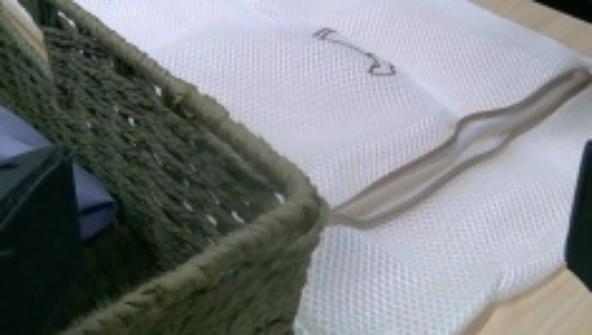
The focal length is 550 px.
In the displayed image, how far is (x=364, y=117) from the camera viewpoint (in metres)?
0.357

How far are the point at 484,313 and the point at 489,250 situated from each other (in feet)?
0.128

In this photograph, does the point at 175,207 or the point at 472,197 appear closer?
the point at 175,207

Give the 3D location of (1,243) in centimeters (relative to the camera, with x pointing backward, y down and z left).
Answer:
(-6.7, 0.9, 3.7)

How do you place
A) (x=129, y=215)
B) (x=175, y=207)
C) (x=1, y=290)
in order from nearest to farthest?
1. (x=1, y=290)
2. (x=175, y=207)
3. (x=129, y=215)

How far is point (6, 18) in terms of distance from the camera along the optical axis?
0.885ft

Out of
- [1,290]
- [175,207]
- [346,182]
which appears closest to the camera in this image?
[1,290]

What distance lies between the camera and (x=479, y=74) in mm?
422

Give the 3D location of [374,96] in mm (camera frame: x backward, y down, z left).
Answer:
(-375, -49, -53)

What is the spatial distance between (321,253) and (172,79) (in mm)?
122

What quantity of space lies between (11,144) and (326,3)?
36.5 centimetres

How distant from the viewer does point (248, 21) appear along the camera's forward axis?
459 mm

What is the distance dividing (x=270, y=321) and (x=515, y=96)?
0.314 metres

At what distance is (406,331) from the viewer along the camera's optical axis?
0.246m

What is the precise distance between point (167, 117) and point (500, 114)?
0.942 ft

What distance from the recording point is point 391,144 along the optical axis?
13.32 inches

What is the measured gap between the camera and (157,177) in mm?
192

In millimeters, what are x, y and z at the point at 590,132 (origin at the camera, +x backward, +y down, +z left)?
(-395, -26, -209)

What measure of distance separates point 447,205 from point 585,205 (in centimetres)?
22.9

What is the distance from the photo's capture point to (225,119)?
0.505ft

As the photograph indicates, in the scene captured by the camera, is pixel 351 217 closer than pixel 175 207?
No

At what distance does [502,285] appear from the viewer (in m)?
0.279

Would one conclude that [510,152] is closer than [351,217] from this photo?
No
